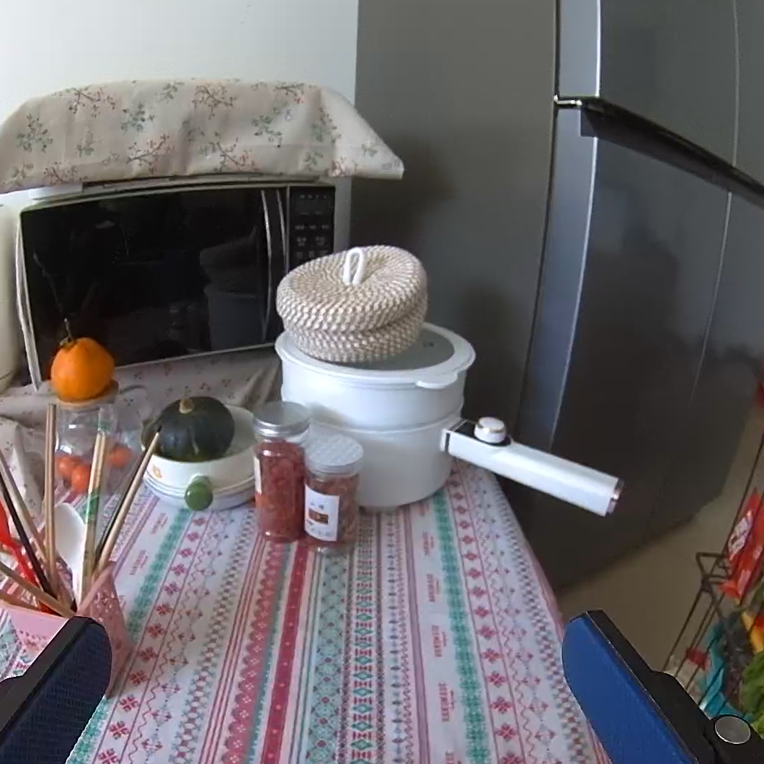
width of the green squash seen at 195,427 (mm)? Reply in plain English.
It measures about 106mm.

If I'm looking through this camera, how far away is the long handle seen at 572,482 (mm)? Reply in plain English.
Depth: 526mm.

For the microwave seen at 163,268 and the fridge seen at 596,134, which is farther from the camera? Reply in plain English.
Farther: the microwave

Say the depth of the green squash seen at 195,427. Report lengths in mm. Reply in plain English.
It's roughly 607mm from the lens.

